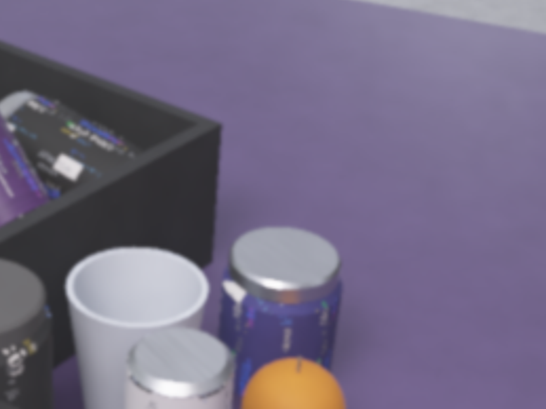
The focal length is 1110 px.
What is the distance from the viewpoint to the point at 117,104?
0.843m

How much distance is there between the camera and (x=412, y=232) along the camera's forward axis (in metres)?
0.933

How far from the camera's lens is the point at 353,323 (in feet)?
2.662

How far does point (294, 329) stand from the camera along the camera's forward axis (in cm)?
68.6

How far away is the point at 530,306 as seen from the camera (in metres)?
0.852

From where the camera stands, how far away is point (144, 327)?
0.604 m
